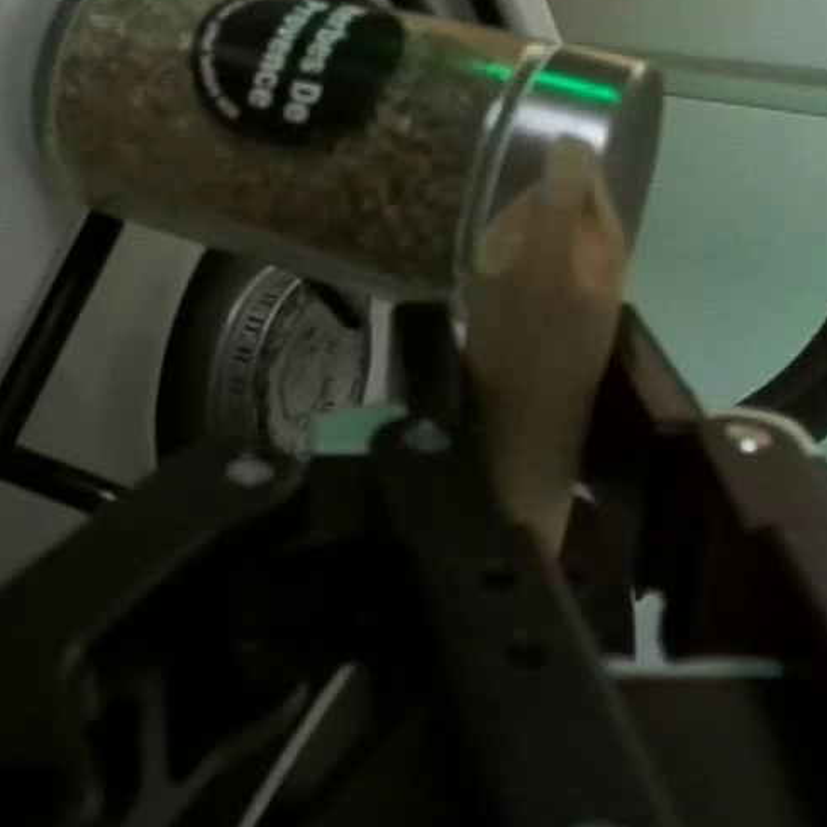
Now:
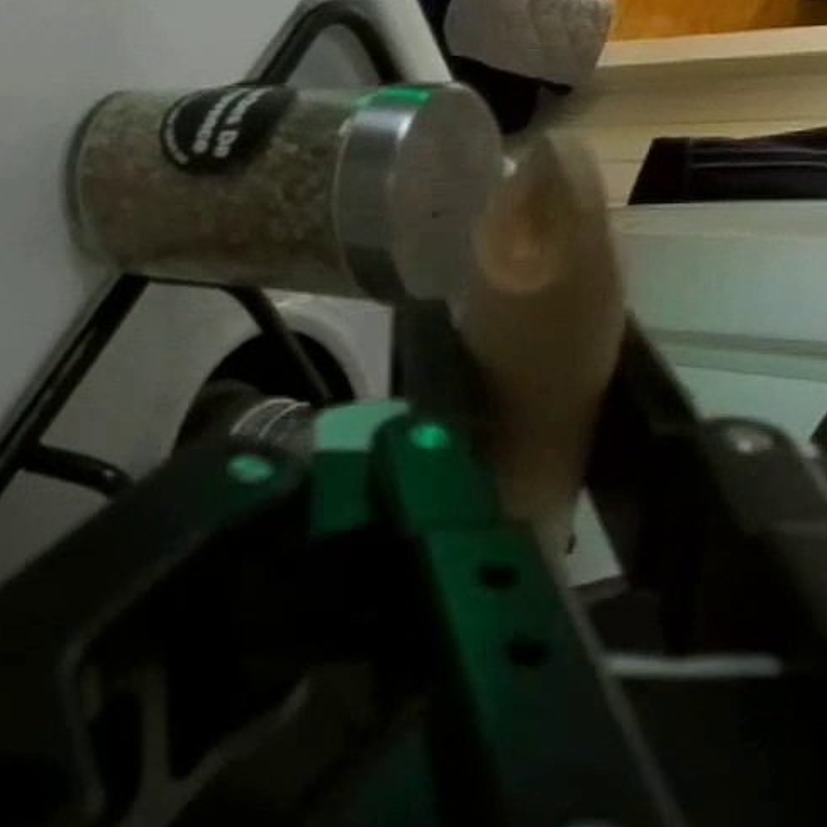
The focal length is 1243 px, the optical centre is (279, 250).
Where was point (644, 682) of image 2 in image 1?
on the gripper
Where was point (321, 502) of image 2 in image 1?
on the gripper
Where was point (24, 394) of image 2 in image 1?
out of view
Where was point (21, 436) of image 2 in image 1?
out of view
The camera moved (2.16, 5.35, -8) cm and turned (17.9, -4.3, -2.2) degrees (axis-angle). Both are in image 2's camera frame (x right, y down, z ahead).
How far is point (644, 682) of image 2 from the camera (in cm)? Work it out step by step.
In image 1: it moves with the camera, so can't triangulate
Estimated depth ≈ 9.4 cm
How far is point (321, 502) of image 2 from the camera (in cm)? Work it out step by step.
In image 1: it moves with the camera, so can't triangulate
Estimated depth ≈ 12.3 cm
